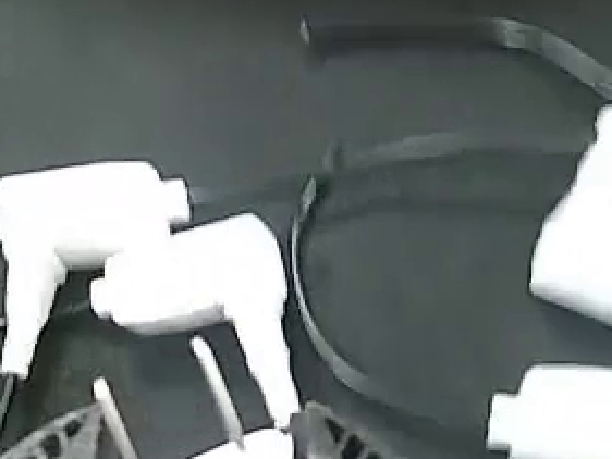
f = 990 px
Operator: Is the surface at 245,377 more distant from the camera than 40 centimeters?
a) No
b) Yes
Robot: a
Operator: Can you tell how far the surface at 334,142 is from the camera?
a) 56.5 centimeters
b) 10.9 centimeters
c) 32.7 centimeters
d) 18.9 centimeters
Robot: c
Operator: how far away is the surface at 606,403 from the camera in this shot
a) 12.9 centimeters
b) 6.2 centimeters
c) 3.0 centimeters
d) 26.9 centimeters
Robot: d
